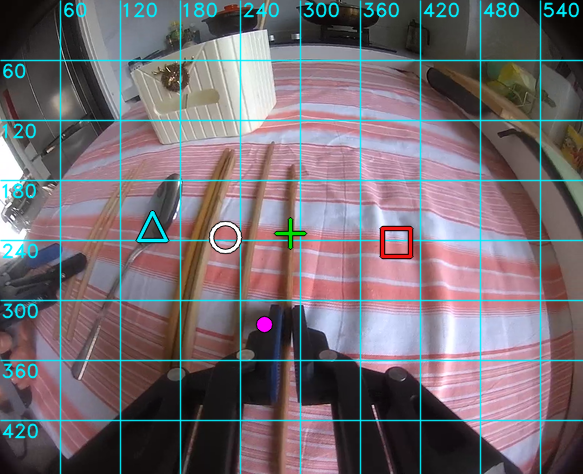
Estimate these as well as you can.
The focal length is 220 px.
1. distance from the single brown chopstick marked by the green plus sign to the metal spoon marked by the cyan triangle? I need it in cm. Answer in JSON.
{"answer_cm": 11.2}
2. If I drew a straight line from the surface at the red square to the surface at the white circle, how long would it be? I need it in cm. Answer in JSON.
{"answer_cm": 11.9}
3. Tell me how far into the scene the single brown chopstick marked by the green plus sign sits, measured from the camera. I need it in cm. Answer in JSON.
{"answer_cm": 15.2}
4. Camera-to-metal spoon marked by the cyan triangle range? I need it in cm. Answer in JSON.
{"answer_cm": 15.8}
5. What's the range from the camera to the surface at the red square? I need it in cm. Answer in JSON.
{"answer_cm": 14.0}
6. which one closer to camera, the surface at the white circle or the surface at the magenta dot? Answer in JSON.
{"answer": "surface at the magenta dot"}
